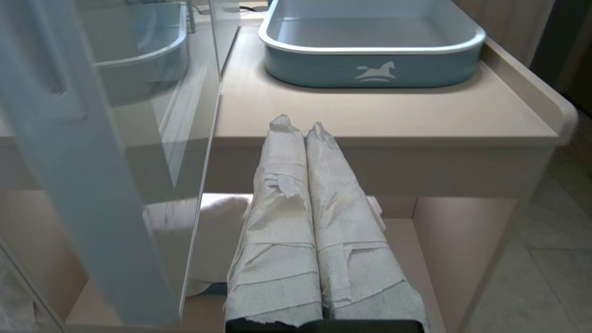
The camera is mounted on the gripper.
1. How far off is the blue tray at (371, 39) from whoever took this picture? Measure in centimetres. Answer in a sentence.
Measured from the camera, the blue tray at (371, 39) is 73.9 centimetres away.
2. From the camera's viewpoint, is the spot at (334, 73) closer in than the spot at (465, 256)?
Yes
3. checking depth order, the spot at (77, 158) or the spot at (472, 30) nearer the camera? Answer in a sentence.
In the comparison between the spot at (77, 158) and the spot at (472, 30), the closer to the camera is the spot at (77, 158).
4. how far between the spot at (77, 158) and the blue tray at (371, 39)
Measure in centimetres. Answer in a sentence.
Taking depth into account, the spot at (77, 158) and the blue tray at (371, 39) are 67.7 centimetres apart.
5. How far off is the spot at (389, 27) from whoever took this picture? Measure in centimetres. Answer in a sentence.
The camera is separated from the spot at (389, 27) by 77.8 centimetres.
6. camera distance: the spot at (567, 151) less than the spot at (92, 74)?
No
